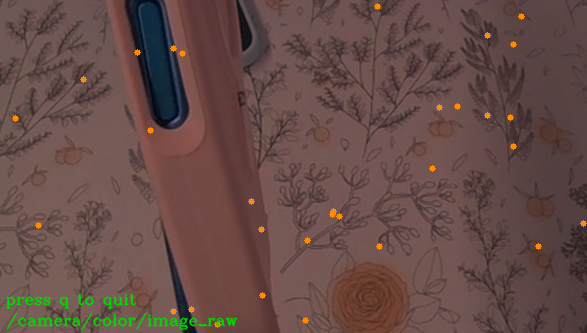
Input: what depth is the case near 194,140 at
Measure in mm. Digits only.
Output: 89
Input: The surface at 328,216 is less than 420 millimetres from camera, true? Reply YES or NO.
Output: YES.
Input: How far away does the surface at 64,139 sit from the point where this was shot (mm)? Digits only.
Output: 346
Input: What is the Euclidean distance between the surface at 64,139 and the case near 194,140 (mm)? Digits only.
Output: 280
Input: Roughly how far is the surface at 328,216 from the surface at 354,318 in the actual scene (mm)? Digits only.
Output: 55
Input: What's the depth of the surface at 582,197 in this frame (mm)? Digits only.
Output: 317
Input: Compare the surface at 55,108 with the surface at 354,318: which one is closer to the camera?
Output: surface at 354,318
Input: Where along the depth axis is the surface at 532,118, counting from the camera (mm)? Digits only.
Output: 338
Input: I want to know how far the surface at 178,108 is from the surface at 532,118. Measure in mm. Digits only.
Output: 294
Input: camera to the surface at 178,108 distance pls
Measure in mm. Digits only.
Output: 89
